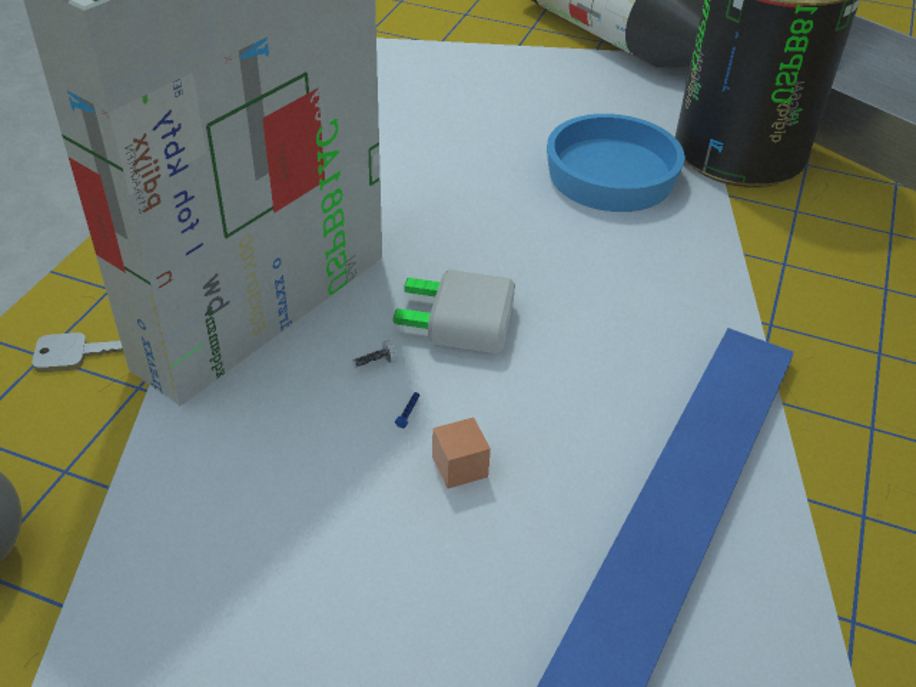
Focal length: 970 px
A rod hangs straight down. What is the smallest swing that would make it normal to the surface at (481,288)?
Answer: 0 degrees
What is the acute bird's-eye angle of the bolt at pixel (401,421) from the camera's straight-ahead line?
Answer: 18 degrees
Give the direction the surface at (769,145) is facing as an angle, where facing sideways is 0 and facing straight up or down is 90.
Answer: 0 degrees
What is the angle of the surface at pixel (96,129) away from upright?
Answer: 0 degrees
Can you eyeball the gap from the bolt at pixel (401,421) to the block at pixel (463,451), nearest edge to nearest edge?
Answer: 1.8 centimetres
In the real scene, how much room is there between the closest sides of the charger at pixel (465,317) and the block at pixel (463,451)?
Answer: 5.0 centimetres
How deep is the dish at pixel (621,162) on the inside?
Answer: 1.3 centimetres
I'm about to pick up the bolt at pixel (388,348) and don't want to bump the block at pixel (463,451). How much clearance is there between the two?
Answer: 5.3 centimetres
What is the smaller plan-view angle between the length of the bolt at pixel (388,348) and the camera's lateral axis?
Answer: 29 degrees
